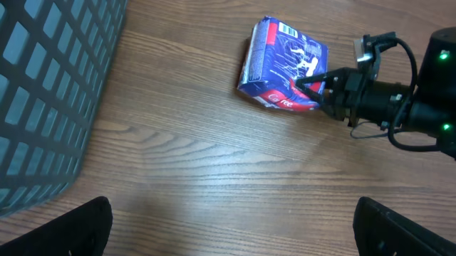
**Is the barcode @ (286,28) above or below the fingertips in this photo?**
above

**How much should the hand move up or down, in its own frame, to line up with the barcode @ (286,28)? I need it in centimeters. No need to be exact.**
5 centimeters up

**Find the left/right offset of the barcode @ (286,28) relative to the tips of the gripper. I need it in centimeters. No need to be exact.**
9 centimeters right

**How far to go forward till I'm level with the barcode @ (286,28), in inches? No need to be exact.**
13 inches

